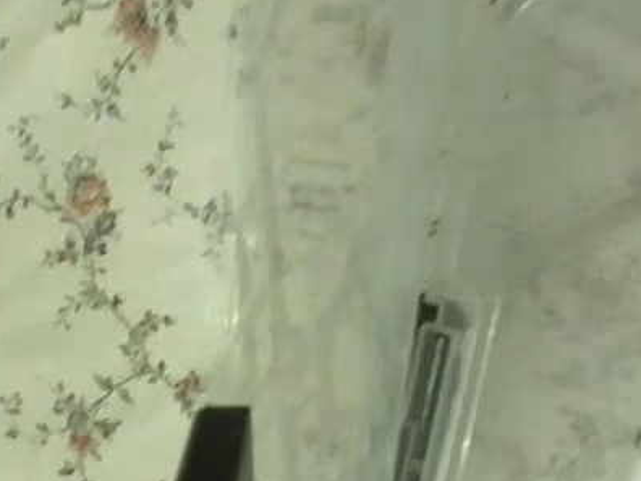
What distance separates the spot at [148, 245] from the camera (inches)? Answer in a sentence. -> Relative to the camera, the spot at [148, 245] sits at a depth of 31.2 in.
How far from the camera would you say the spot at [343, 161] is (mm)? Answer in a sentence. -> Seen from the camera, the spot at [343, 161] lies at a depth of 722 mm.
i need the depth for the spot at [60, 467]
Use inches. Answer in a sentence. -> The distance from the camera to the spot at [60, 467] is 33.7 in.
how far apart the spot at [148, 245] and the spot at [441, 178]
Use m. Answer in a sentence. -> The spot at [148, 245] and the spot at [441, 178] are 0.212 m apart.
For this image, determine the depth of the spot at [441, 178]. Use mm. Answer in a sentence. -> The distance from the camera to the spot at [441, 178] is 695 mm.
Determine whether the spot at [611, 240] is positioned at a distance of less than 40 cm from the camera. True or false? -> False
